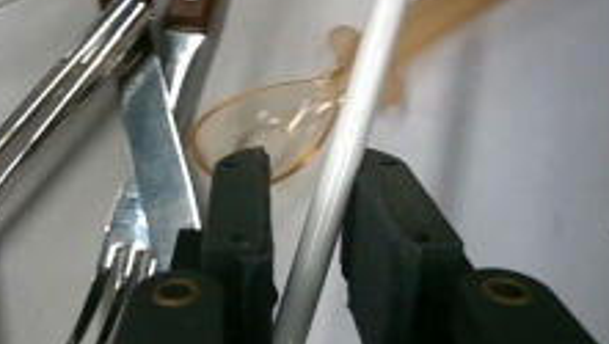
Input: What is the distance between the camera and the spot at pixel x=290, y=199? Round it.
Output: From where the picture was taken, the spot at pixel x=290, y=199 is about 0.16 metres away.
Input: What is the distance between the camera and the spot at pixel x=563, y=224? Round it.
Output: From where the picture was taken, the spot at pixel x=563, y=224 is about 0.16 metres away.
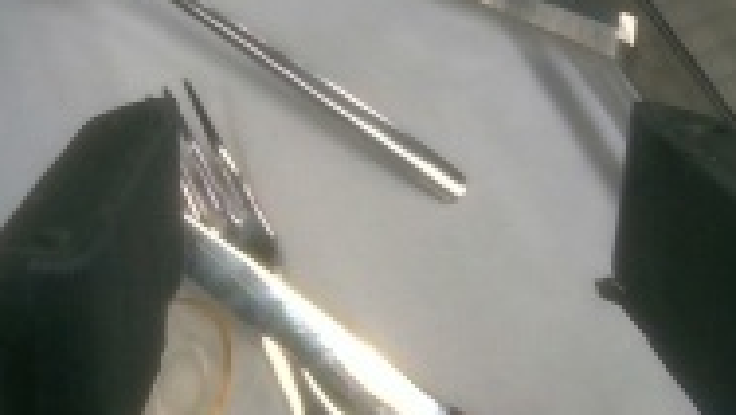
Input: What is the distance between the camera and the spot at pixel x=726, y=178? Round it.
Output: From where the picture was taken, the spot at pixel x=726, y=178 is about 0.08 metres away.
Input: What is the distance between the camera and the spot at pixel x=659, y=41? Round it.
Output: From where the picture was taken, the spot at pixel x=659, y=41 is about 0.23 metres away.
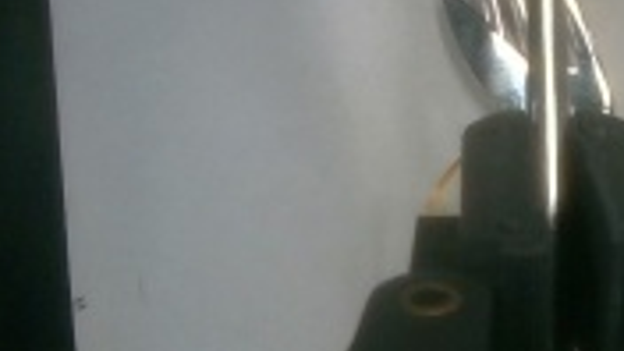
Input: What is the distance between the camera and the spot at pixel x=427, y=104? Round it.
Output: From where the picture was taken, the spot at pixel x=427, y=104 is about 0.18 metres away.
Input: What is the distance between the camera and the spot at pixel x=150, y=242? Round it.
Output: From where the picture was taken, the spot at pixel x=150, y=242 is about 0.19 metres away.
